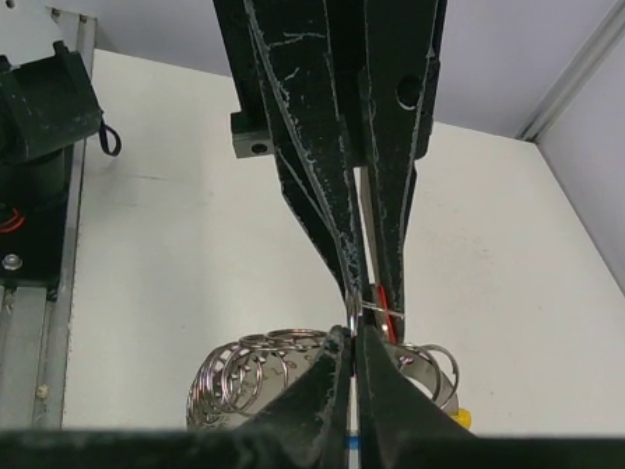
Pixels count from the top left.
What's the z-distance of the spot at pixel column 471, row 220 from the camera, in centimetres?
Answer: Estimated at 72.4 centimetres.
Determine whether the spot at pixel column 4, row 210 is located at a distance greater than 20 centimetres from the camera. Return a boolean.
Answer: True
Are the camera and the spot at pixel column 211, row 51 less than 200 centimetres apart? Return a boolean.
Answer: True
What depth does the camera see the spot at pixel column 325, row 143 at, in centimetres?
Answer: I'd say 16.0 centimetres.
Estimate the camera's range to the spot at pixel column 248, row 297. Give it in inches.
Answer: The depth is 20.5 inches.
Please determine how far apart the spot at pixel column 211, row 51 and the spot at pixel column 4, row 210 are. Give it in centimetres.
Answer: About 39.5 centimetres, straight-line.
